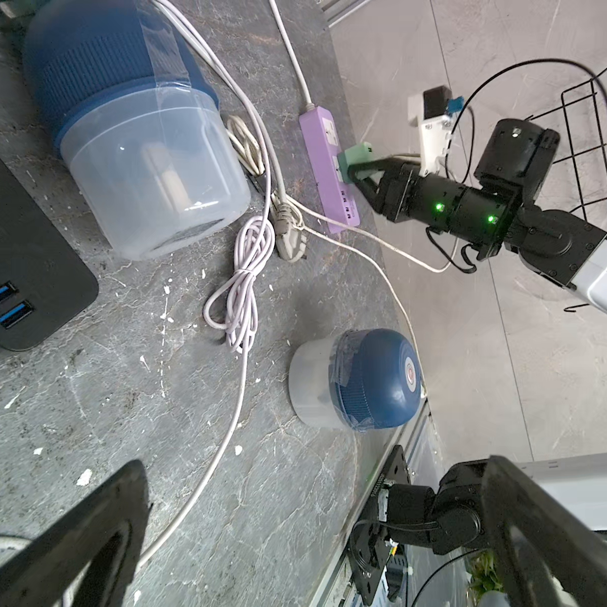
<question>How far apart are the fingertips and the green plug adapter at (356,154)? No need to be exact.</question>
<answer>43 cm</answer>
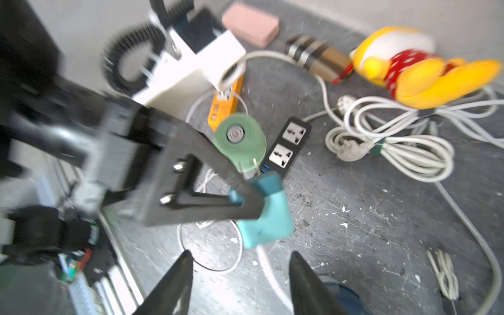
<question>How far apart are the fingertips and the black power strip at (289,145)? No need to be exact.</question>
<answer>27 cm</answer>
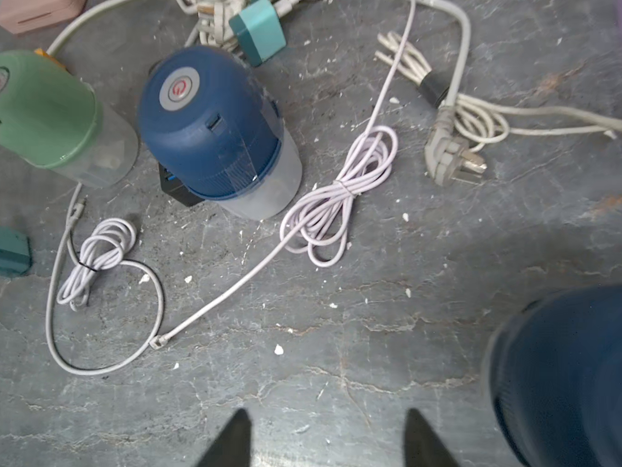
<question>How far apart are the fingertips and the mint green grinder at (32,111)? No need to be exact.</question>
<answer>33 cm</answer>
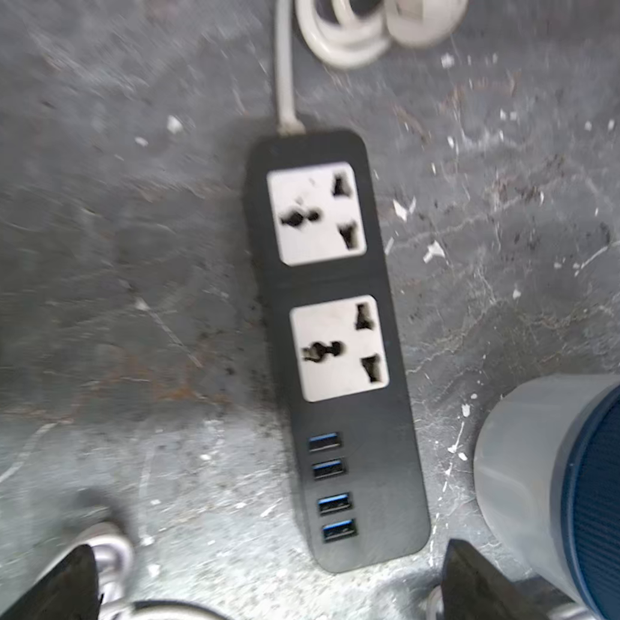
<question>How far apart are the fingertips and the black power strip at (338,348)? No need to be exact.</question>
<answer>8 cm</answer>
